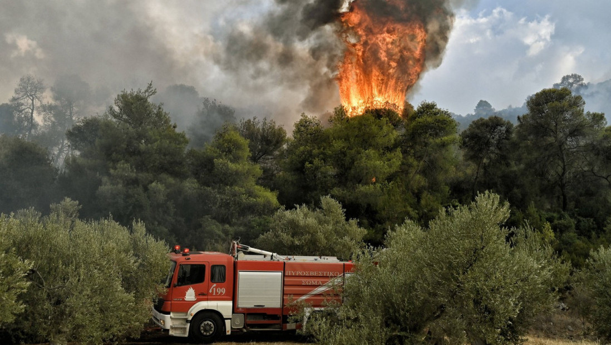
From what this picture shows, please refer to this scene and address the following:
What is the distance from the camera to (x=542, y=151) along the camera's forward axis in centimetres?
5903

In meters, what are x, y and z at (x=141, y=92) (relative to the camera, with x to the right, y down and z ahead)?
(-26.49, -12.91, 74.69)

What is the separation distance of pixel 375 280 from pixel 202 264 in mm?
9954

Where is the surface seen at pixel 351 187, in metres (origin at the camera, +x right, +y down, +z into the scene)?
(5.80, 1.86, 58.34)

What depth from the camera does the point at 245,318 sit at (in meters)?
23.4

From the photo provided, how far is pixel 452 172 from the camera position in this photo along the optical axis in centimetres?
6469

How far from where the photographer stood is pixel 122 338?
23234mm

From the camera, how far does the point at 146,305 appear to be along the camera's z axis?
22.5 meters

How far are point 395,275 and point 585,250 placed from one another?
4062 cm

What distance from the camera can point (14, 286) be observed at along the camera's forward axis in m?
15.5

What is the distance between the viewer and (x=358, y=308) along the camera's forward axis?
16969mm

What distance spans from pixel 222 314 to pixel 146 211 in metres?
40.4

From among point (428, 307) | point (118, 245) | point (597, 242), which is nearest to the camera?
point (428, 307)

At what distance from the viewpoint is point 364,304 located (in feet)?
53.3

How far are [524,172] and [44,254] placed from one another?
56.5 meters

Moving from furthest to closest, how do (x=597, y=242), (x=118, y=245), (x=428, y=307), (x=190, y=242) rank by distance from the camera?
(x=190, y=242) → (x=597, y=242) → (x=118, y=245) → (x=428, y=307)

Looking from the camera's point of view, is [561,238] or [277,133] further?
[277,133]

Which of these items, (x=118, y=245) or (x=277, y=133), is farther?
(x=277, y=133)

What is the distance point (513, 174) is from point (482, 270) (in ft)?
167

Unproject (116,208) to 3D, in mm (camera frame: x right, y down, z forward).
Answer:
(-24326, 4622, 59500)

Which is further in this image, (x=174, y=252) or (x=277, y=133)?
(x=277, y=133)

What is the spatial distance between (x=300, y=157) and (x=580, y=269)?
34.9 meters

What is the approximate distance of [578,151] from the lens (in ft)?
191
